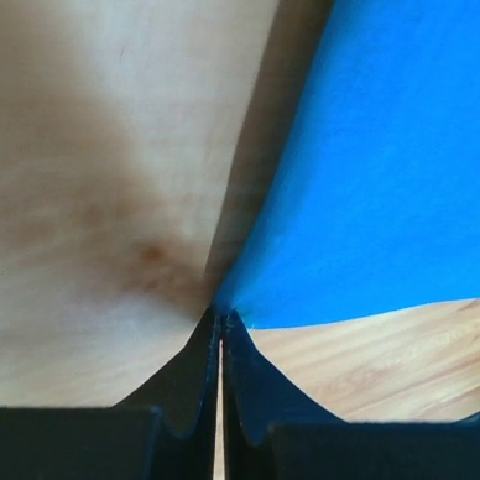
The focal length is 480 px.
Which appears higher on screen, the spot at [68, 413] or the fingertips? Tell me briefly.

In the picture, the fingertips appear higher than the spot at [68, 413].

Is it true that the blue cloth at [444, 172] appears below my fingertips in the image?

No.

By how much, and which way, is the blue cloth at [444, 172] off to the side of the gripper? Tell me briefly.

Around 2.6in right.

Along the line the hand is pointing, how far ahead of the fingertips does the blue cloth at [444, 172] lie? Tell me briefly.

1.1in from the fingertips.

